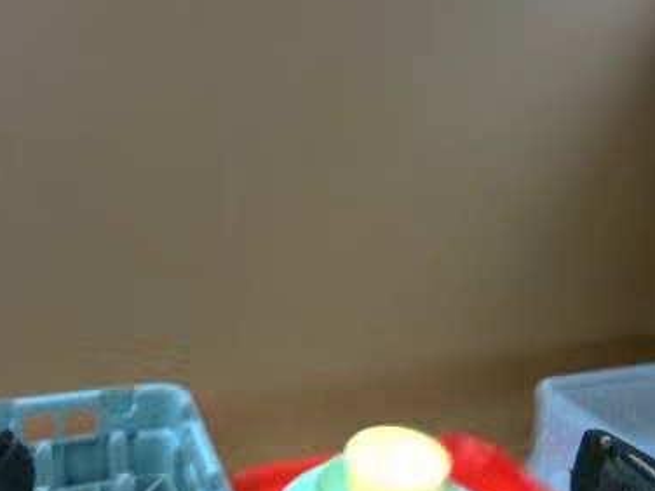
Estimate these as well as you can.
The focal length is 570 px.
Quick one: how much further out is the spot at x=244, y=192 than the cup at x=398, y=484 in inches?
The offset in depth of the spot at x=244, y=192 relative to the cup at x=398, y=484 is 9.6 in.
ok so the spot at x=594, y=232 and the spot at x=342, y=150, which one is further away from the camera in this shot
When the spot at x=594, y=232 and the spot at x=342, y=150 are compared by camera distance, the farther is the spot at x=594, y=232.
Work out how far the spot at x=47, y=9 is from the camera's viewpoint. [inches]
The spot at x=47, y=9 appears at a camera distance of 20.1 in.
